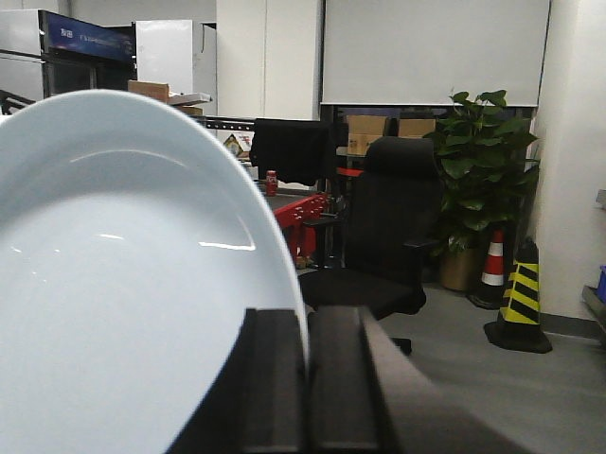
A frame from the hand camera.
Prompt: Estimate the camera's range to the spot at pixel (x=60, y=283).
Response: 6.2 in

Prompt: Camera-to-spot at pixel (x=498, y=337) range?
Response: 95.4 in

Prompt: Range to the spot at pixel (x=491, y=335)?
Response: 97.0 in

